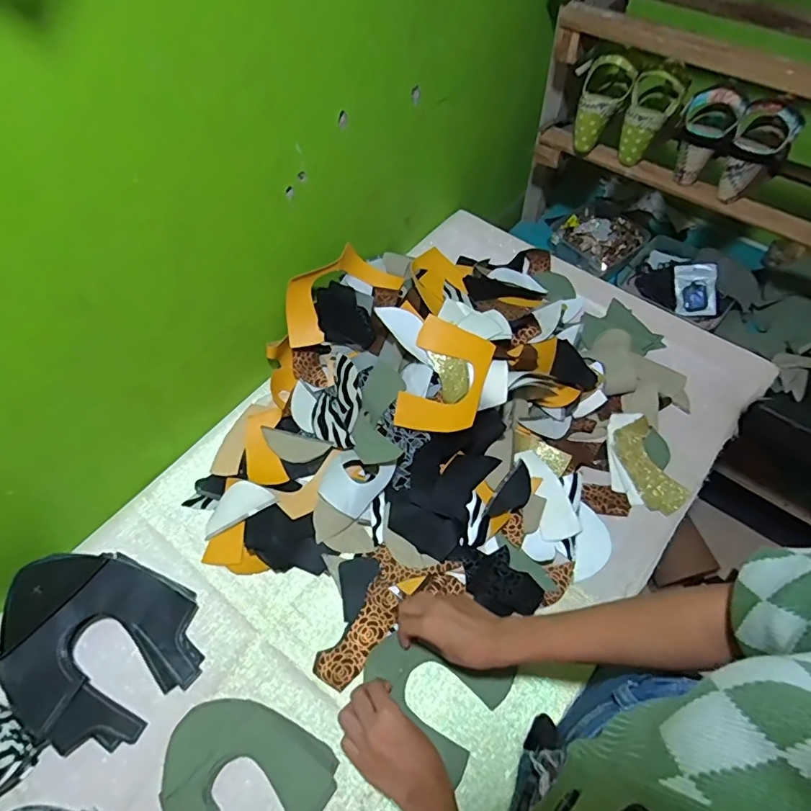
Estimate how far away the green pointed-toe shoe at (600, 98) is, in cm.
87.6
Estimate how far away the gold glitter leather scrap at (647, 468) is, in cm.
71.9
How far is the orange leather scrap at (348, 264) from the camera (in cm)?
77.6
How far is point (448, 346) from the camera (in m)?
0.680
